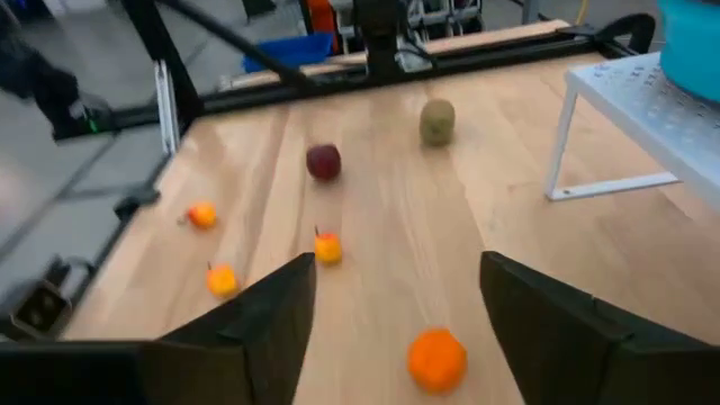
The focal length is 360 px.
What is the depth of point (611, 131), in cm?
44.9
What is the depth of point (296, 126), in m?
0.594
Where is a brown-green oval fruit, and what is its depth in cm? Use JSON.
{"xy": [439, 111], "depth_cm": 46.5}
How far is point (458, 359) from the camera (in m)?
0.248
